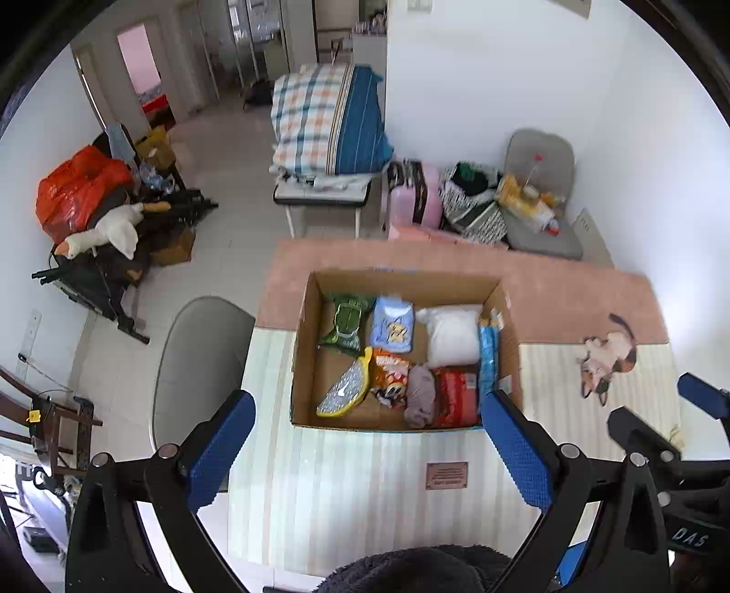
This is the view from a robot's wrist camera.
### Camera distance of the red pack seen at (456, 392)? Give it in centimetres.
42.5 cm

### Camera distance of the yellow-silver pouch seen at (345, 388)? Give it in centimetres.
42.8 cm

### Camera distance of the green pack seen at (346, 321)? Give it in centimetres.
46.8 cm

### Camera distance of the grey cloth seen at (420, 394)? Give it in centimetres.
41.9 cm

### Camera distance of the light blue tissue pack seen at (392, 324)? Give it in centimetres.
49.5 cm

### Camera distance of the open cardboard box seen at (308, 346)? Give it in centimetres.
44.4 cm

